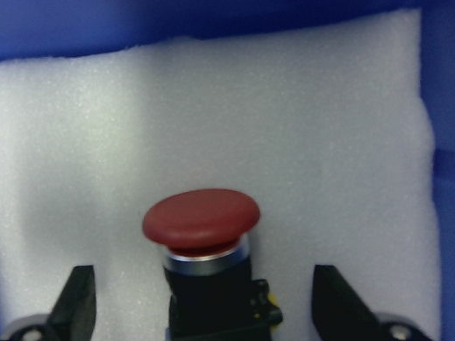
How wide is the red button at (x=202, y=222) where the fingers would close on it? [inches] About 1.4 inches, judging by the image.
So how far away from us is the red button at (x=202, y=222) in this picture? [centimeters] It's 12.2 centimeters away.
